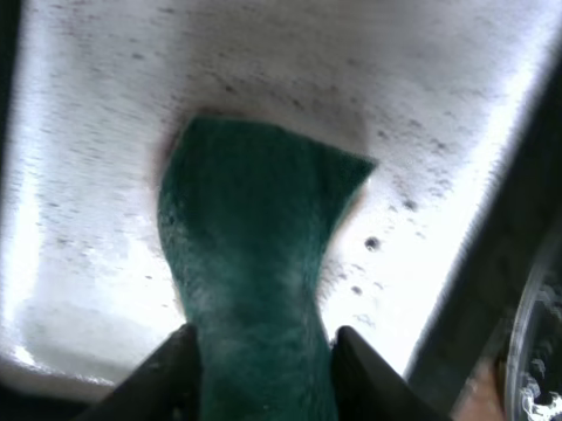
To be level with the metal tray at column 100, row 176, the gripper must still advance 0.06 meters.
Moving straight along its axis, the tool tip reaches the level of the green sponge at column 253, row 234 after 0.03 meters.
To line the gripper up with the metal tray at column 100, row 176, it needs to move 0.06 meters left.
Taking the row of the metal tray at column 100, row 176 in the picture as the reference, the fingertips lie below it.
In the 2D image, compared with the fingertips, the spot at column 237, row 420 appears lower.
